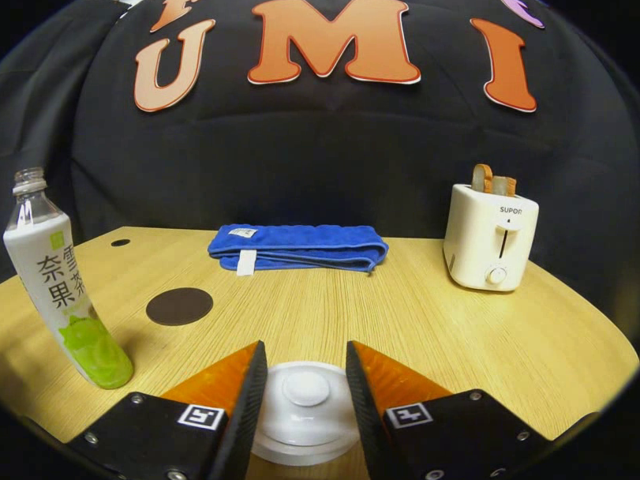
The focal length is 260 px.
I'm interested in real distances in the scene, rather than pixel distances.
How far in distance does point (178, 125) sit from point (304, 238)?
459 mm

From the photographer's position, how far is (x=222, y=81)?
17.91 inches

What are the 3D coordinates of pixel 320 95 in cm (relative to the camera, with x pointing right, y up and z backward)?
(0.6, 34.6, -45.8)

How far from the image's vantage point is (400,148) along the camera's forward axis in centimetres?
48.9

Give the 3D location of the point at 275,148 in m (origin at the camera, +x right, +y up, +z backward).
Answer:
(-0.096, 0.230, -0.524)

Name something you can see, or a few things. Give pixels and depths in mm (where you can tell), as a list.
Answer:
- white toaster (490, 238): 306 mm
- uncapped bottle (60, 293)
- dark round coaster (179, 305): 294 mm
- folded blue towel (297, 247): 458 mm
- white teacup lid (301, 419): 96 mm
- wooden table (506, 340)

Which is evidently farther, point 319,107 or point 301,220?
point 301,220

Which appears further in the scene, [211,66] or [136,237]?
[136,237]

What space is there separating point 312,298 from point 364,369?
235mm

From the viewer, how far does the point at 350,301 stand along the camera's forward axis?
33.4 centimetres

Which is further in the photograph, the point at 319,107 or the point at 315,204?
the point at 315,204

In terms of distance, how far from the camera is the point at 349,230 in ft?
1.806

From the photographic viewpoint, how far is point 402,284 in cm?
37.9

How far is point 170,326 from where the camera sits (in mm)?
249

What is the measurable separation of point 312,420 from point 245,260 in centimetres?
37.0

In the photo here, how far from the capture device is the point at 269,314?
29.6 cm

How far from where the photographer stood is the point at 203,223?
0.631 meters

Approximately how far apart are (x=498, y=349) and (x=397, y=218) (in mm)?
409
